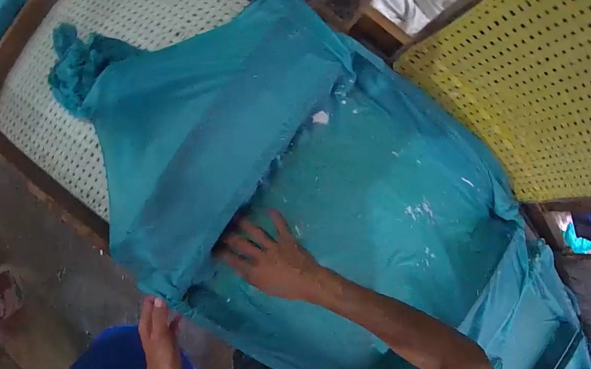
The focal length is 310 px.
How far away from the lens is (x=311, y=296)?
43.2 centimetres

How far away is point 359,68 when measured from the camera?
495 mm

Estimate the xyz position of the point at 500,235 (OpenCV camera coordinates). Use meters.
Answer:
(0.430, 0.088, 0.530)

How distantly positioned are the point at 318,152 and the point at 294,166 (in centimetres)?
5.0

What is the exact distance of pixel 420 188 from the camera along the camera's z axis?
0.555 metres

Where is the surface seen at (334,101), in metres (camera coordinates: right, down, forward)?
(0.067, -0.142, 0.509)

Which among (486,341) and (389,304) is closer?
(389,304)

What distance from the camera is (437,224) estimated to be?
560 mm

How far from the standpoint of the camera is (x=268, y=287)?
17.75 inches

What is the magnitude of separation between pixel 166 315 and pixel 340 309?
0.263 metres

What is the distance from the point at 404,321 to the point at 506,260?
32.8 cm

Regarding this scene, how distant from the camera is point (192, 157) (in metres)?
0.416

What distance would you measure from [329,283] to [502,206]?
39.7cm

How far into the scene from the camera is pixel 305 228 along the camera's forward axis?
0.528 metres

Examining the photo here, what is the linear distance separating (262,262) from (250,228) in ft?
0.191

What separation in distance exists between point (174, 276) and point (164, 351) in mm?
121

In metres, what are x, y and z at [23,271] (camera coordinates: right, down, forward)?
(-1.309, 0.366, 1.002)

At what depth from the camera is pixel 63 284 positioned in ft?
3.468

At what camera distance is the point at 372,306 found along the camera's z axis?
40.5cm
